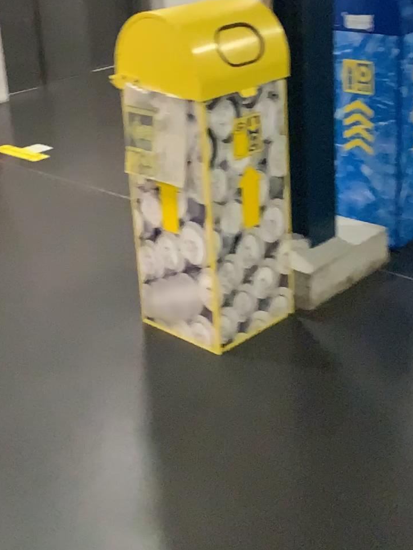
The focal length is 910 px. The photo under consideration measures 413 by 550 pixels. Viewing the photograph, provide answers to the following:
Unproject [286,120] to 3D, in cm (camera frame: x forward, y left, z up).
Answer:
(310, -27, 53)

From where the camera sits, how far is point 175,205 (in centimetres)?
281

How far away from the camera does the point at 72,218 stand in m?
4.03

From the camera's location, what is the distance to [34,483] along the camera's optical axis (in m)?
2.37

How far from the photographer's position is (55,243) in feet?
12.4

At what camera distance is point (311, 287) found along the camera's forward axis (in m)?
3.15

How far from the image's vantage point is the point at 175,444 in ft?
8.14

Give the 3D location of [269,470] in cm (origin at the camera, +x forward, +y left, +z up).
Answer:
(235, -16, -49)

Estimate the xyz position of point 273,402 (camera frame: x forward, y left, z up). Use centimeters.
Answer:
(263, -19, -36)

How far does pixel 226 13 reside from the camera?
2637 millimetres

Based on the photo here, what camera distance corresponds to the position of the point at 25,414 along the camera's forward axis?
8.70 feet

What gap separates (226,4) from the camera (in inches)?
103

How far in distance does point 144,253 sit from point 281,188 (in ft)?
1.61

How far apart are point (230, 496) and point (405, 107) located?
1.72m
